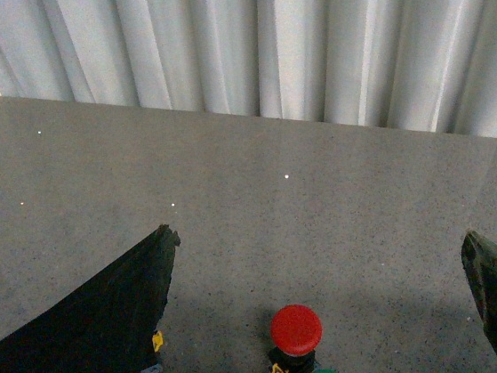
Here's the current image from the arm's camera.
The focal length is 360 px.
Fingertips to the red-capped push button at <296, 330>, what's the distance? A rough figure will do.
It's 7 in.

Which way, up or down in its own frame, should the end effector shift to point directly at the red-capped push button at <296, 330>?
Move down.

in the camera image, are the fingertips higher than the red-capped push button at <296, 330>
Yes.

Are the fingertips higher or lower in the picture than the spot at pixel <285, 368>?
In the picture, the fingertips appear higher than the spot at pixel <285, 368>.

